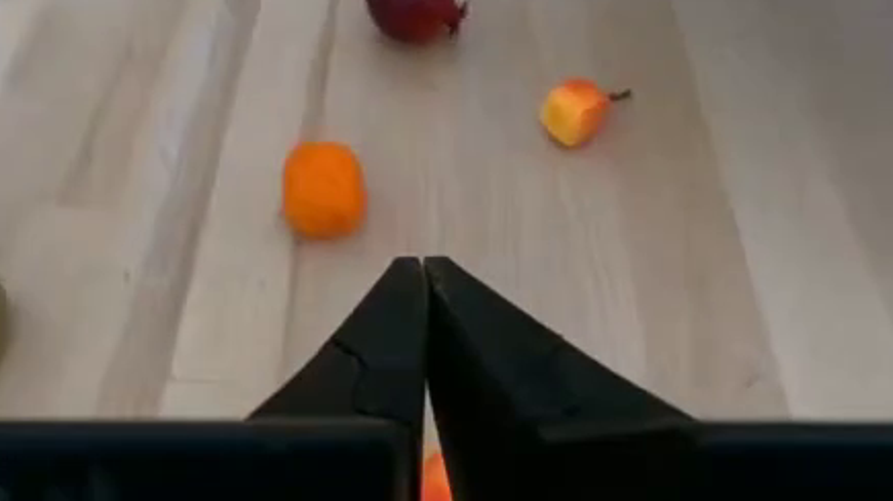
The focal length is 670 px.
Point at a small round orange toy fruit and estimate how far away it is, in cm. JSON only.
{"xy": [321, 169], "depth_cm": 28.3}
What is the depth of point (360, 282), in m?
0.284
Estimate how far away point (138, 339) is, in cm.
27.8
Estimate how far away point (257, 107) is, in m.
0.347
